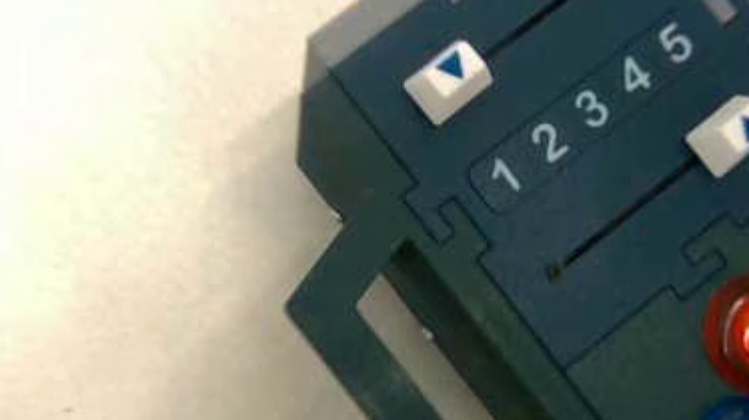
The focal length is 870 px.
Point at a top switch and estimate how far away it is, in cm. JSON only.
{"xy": [451, 81], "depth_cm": 22.0}
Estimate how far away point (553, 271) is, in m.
0.235
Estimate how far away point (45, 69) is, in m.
0.320
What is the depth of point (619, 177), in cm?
23.8
